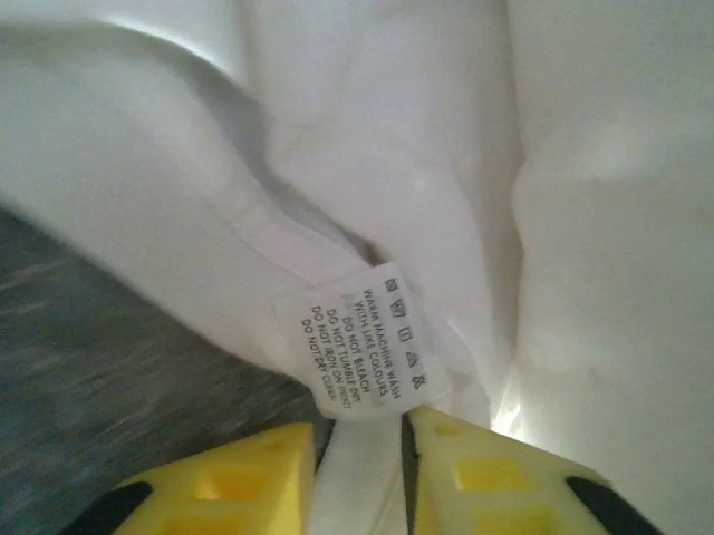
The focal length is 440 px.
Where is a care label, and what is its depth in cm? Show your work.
Location: (363, 340)
Opposite edges: (338, 279), (383, 412)
Size in the image = √((383 − 338)² + (412 − 279)²) = 140 px
True size ≈ 3.2 cm
Distance from the camera = focal length × true size / size in the image = 440 × 3.2 / 140 = 10.1 cm
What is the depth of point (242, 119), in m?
0.082
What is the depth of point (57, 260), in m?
0.067
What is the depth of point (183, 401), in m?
0.083
